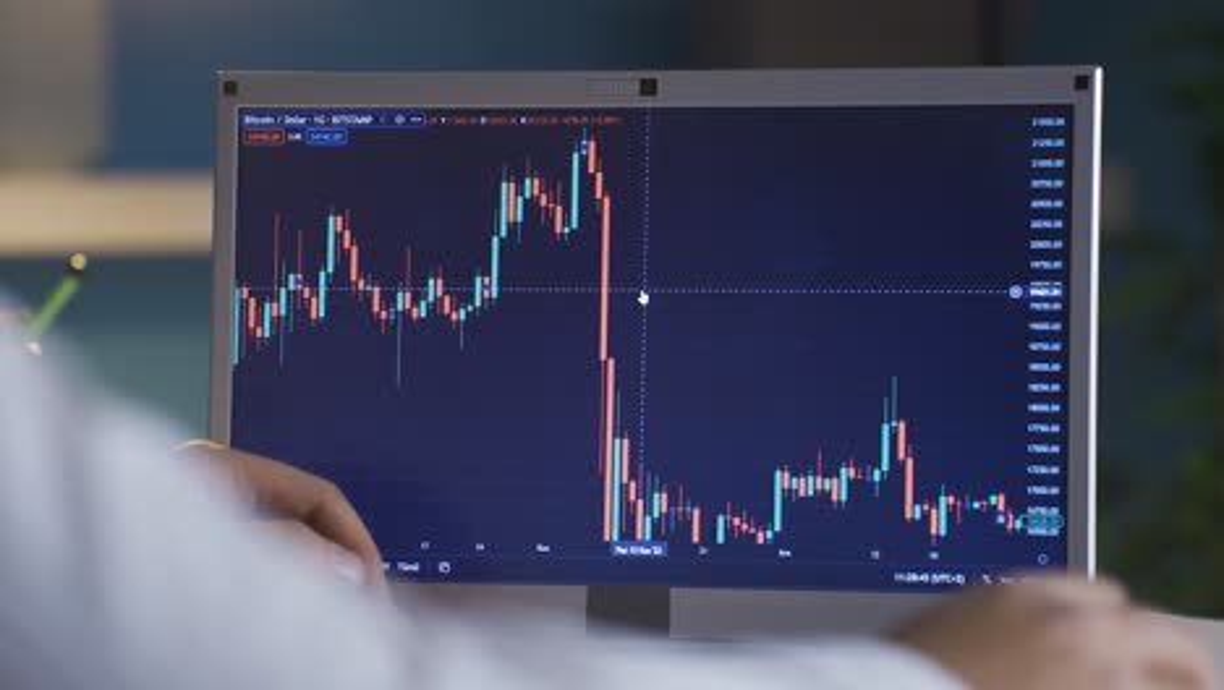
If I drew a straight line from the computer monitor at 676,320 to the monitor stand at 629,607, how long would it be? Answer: 0.18 m
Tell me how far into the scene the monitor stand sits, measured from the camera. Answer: 1.86 m
